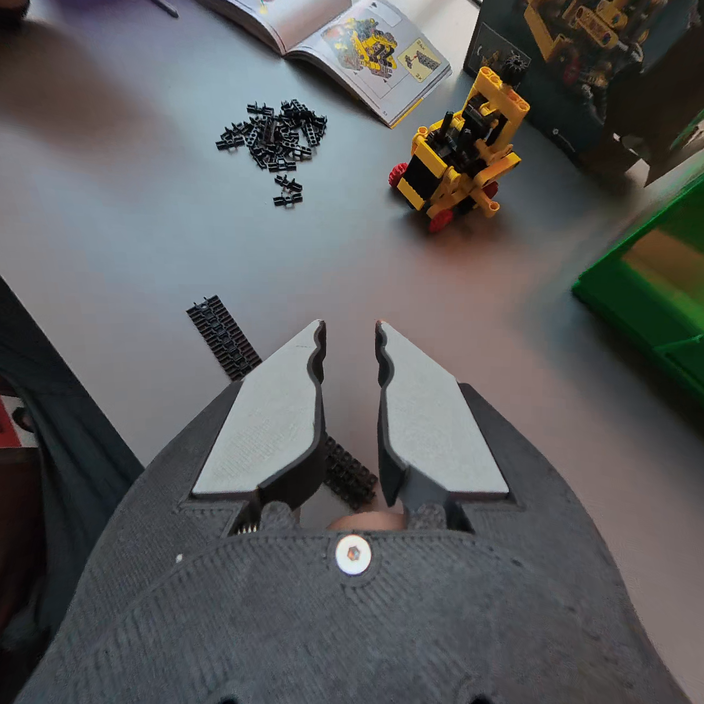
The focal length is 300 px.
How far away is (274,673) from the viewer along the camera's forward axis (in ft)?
0.125

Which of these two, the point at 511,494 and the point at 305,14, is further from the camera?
the point at 305,14

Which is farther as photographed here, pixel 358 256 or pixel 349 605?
pixel 358 256

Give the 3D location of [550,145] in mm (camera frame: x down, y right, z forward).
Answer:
(-181, 174, 259)

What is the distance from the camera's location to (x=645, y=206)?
0.816ft

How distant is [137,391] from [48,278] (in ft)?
0.312

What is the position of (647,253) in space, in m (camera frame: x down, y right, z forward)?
(-0.077, 0.231, 0.230)

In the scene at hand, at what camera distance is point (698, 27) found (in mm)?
161

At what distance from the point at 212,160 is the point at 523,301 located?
0.251m

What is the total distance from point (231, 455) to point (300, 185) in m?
0.210

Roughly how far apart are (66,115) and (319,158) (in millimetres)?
188

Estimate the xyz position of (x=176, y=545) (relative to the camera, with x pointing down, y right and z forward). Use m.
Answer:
(0.036, -0.032, 0.054)

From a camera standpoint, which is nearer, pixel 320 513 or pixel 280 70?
pixel 320 513

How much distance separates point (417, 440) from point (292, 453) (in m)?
0.031

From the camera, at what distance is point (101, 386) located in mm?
168

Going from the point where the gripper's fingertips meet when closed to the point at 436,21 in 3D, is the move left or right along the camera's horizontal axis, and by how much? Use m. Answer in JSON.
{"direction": "right", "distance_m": 0.084}

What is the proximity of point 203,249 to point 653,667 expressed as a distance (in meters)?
0.241

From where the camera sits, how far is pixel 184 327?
18.3 cm

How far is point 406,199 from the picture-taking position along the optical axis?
0.740 feet

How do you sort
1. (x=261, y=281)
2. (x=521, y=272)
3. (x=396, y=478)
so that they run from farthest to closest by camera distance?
(x=521, y=272) > (x=261, y=281) > (x=396, y=478)

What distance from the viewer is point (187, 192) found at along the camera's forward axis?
0.210 meters

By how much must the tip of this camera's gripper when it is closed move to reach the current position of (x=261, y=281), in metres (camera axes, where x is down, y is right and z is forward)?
(-0.033, -0.060, 0.044)

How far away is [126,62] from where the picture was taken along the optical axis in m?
0.239

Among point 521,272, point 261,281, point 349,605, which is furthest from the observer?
point 521,272

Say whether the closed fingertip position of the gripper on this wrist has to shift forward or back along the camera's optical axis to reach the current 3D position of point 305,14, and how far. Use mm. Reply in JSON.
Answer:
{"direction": "forward", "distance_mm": 109}

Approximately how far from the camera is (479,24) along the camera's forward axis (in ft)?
0.791

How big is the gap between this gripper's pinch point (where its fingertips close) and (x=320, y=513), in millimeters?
104
